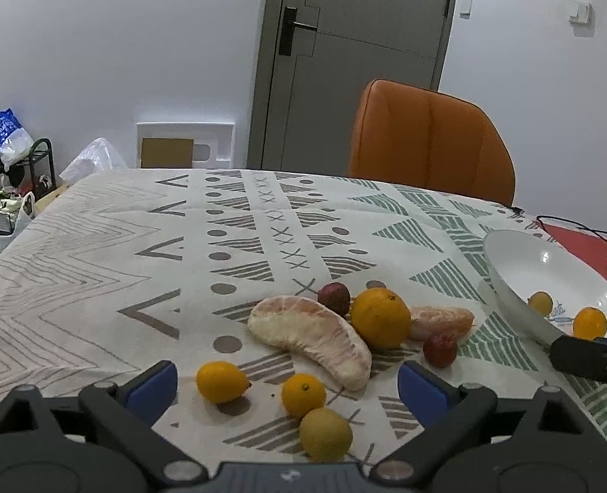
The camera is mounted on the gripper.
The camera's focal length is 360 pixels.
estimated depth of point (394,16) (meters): 1.437
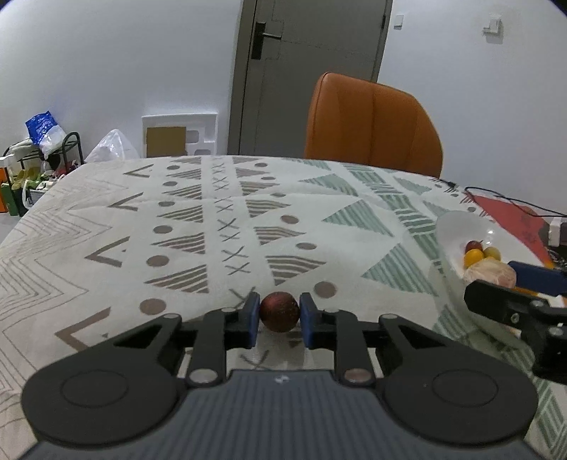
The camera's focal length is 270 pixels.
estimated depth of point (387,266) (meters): 0.230
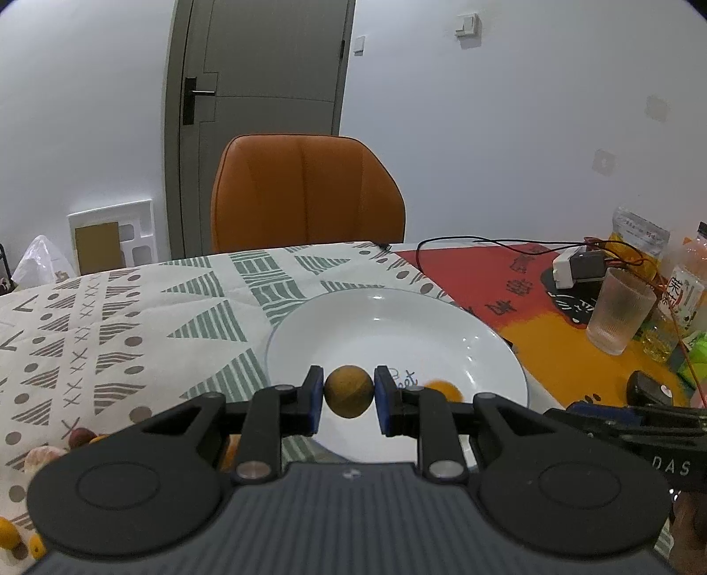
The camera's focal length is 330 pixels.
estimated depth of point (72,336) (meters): 0.250
